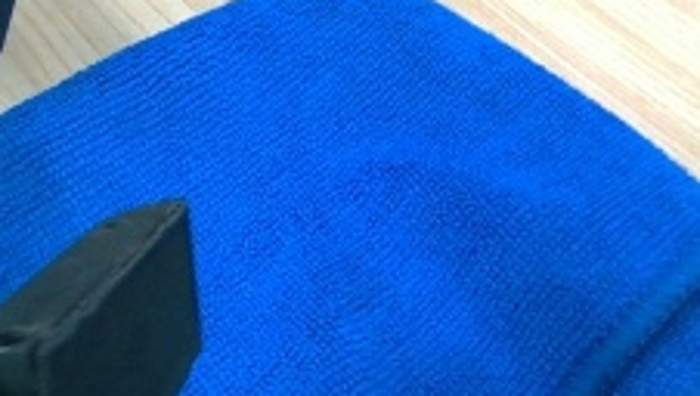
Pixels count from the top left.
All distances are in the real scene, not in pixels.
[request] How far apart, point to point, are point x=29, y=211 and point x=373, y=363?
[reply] around 79 mm
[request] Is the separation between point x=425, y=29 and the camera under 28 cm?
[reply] yes
